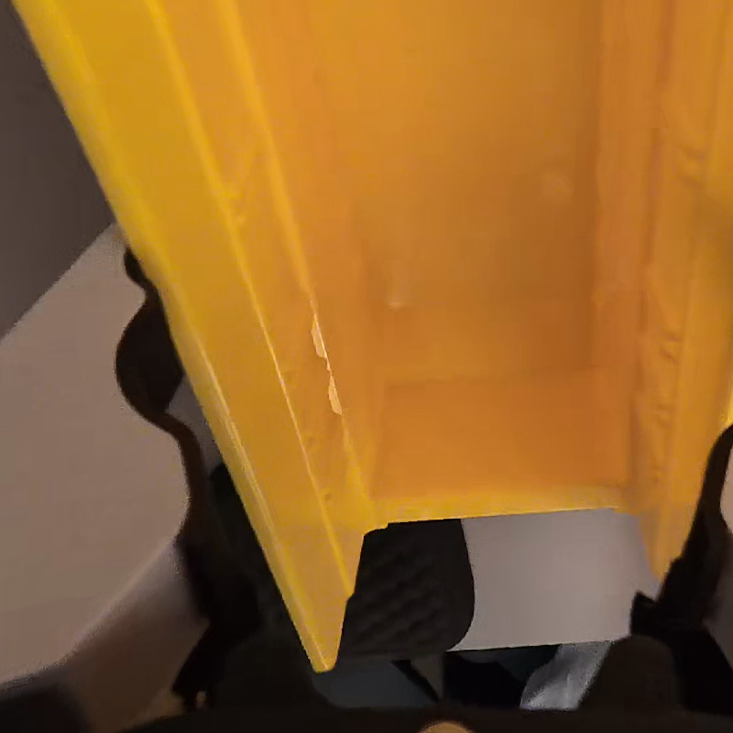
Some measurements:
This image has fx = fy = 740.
Work out how far pixel x=125, y=559 is from the camera's viewpoint. [m]
Approximately 0.075 m

Check whether the distance from the camera to pixel x=419, y=638 is below 0.22 m.
No

How far from the camera would you say pixel x=665, y=299 is (m)?
Approximately 0.150 m

Who's closer to the camera, pixel x=176, y=5 or pixel x=25, y=640?
Pixel x=25, y=640

